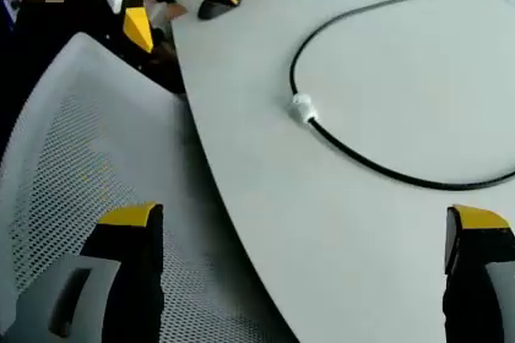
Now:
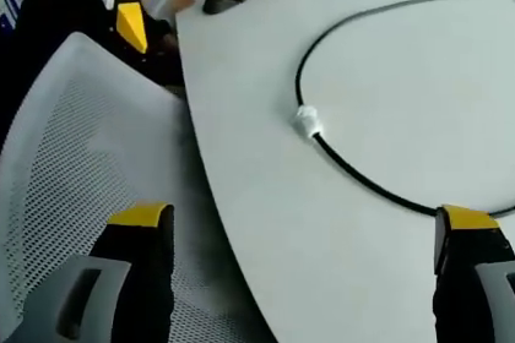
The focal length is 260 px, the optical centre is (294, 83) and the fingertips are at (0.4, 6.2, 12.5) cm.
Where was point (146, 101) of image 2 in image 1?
[149, 101]
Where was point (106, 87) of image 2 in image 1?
[110, 86]
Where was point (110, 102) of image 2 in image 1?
[114, 101]
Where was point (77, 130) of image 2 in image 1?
[83, 129]
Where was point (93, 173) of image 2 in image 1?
[99, 171]
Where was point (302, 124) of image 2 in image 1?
[298, 110]
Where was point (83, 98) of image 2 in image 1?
[87, 97]
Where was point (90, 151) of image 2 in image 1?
[95, 149]
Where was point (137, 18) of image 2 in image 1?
[144, 21]
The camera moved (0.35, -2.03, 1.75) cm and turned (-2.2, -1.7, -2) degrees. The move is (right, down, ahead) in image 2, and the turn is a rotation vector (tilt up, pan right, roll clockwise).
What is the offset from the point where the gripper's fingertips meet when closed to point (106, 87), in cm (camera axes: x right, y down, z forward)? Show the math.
In image 1: (110, 86)
Lens distortion: too large to triangulate
Estimated depth ≈ 24.3 cm
Right of the camera ≈ -21.8 cm
Down from the camera ≈ 0.5 cm
From the fingertips = (right, down, depth) - fingertips = (-21.8, 0.5, 24.3) - (0.4, 6.2, 12.5) = (-22.2, -5.7, 11.8) cm
Would closing now pinch that exact spot? no
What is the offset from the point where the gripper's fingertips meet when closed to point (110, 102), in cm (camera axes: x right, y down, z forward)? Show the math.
In image 1: (114, 101)
Lens distortion: too large to triangulate
Estimated depth ≈ 24.1 cm
Right of the camera ≈ -20.9 cm
Down from the camera ≈ 2.1 cm
From the fingertips = (right, down, depth) - fingertips = (-20.9, 2.1, 24.1) - (0.4, 6.2, 12.5) = (-21.3, -4.1, 11.6) cm
Would closing now pinch that exact spot? no
